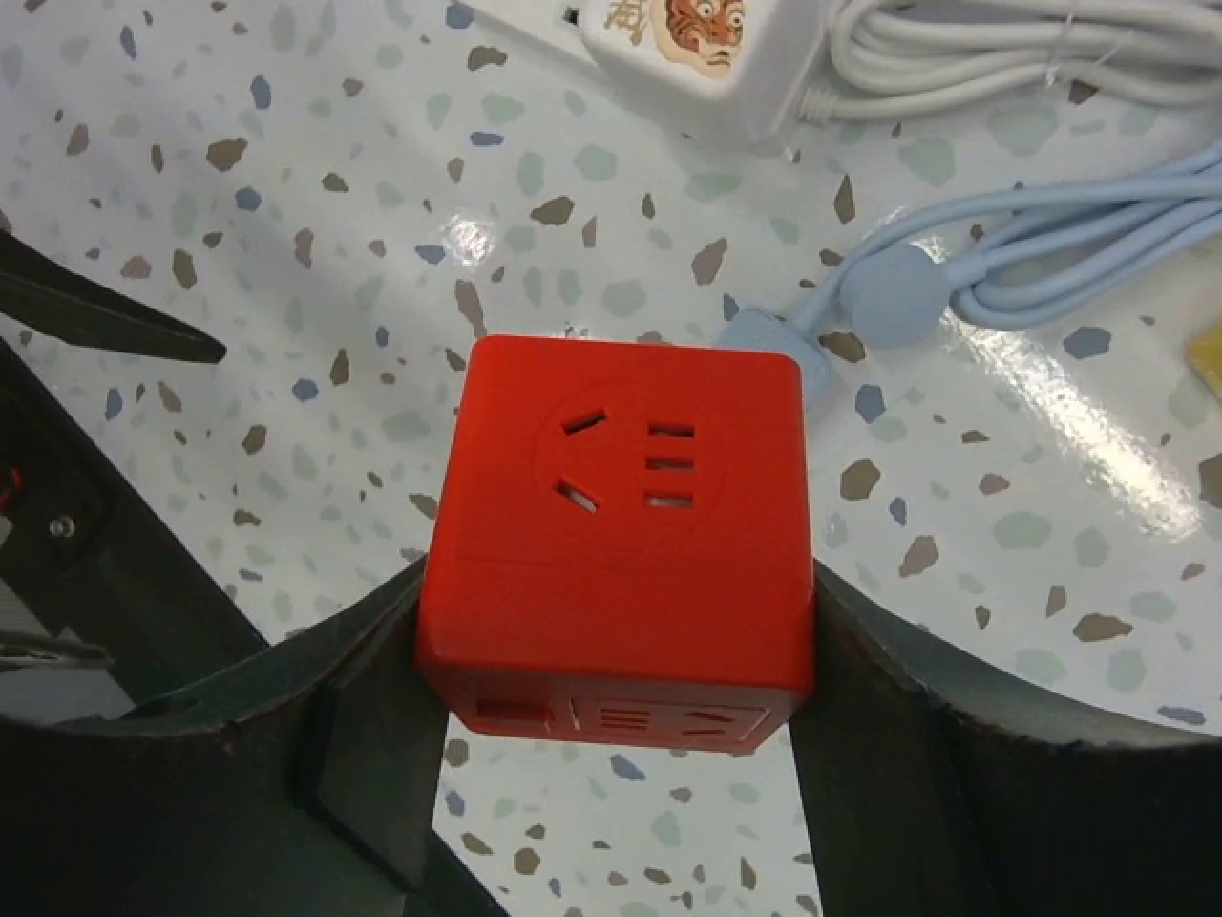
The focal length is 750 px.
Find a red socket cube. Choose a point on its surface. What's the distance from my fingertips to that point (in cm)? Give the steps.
Where the fingertips would meet: pixel (619, 560), depth ≈ 14.9 cm
Red socket cube: pixel (617, 507), depth ≈ 11.6 cm
Forward = object depth - fingertip depth = 11.6 - 14.9 = -3.3 cm
Right of the fingertips ≈ 0.0 cm
Down from the fingertips ≈ -1.2 cm
Total distance = sqrt(forward^2 + right^2 + down^2) = sqrt((-3.3)^2 + 0.0^2 + (-1.2)^2) = 3.5 cm
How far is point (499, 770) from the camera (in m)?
0.403
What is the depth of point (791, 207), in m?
0.304
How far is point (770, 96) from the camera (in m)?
0.246
